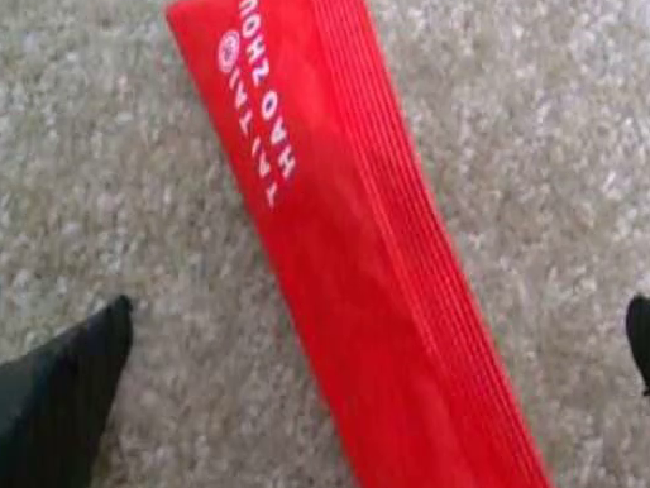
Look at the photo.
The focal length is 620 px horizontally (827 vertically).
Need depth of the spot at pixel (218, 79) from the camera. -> 13.6 cm.
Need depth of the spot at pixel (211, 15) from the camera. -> 13.7 cm.
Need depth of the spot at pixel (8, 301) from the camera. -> 12.1 cm.
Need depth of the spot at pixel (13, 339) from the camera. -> 11.9 cm.
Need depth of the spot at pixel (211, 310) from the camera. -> 13.0 cm.
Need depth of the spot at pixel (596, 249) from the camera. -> 16.2 cm.
